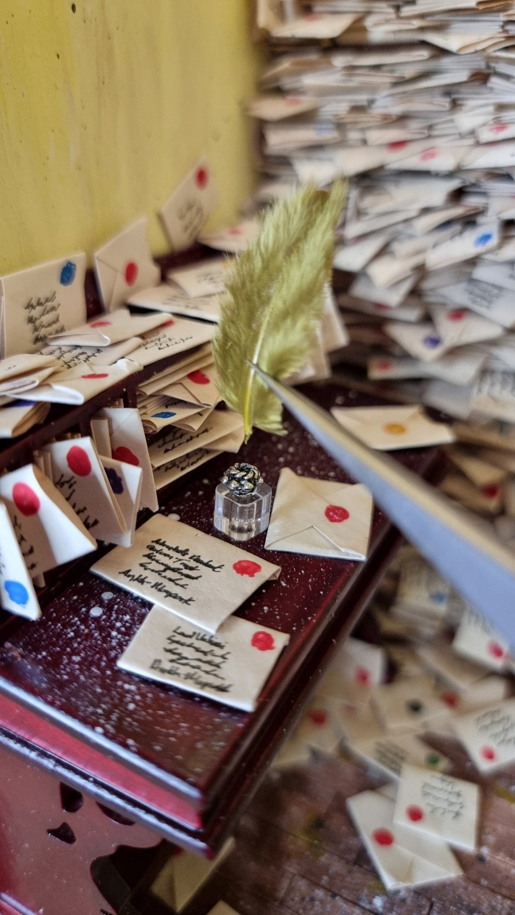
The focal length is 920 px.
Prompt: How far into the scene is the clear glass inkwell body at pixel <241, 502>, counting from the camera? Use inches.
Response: 3.8

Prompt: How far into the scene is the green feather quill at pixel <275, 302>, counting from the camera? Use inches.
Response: 3.7

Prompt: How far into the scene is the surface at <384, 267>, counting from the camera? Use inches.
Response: 5.1

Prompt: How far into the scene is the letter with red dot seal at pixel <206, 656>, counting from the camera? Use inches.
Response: 3.2

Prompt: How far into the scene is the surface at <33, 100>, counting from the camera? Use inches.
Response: 3.7

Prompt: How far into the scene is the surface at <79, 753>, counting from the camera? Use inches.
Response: 3.1

